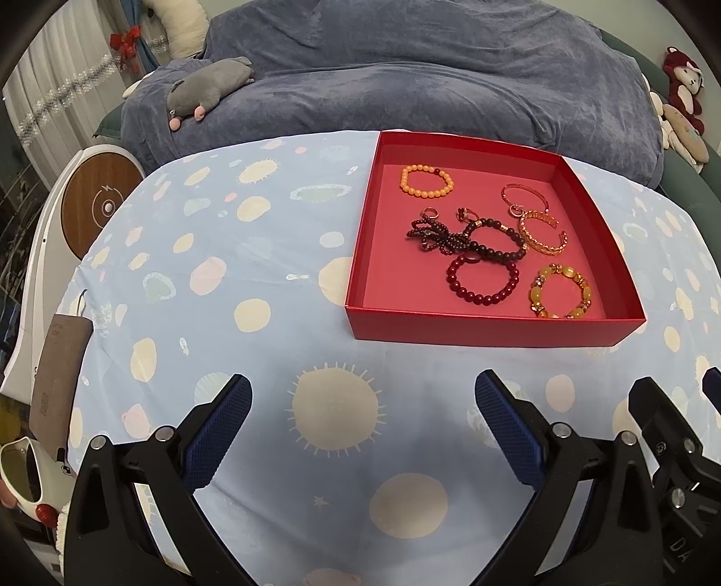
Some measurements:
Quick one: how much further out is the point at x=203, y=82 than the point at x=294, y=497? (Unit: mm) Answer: 541
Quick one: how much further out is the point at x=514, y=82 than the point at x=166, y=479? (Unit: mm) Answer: 672
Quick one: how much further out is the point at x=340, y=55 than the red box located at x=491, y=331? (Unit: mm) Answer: 676
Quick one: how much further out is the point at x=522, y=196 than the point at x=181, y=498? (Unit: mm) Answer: 244
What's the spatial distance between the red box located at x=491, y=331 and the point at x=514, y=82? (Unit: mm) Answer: 1114
